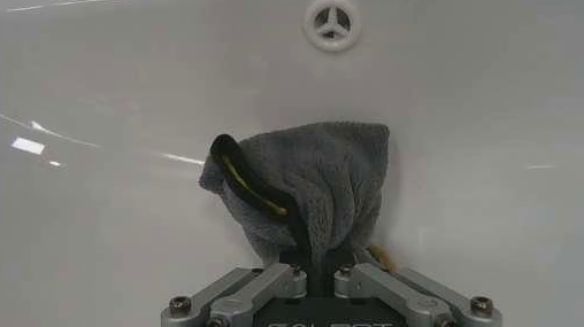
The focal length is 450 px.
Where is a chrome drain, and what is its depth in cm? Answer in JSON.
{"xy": [332, 17], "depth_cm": 22.2}
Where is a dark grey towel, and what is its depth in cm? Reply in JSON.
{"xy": [329, 164], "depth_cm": 19.3}
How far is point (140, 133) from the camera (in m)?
0.271
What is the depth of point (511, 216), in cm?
22.8
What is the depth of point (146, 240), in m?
0.260
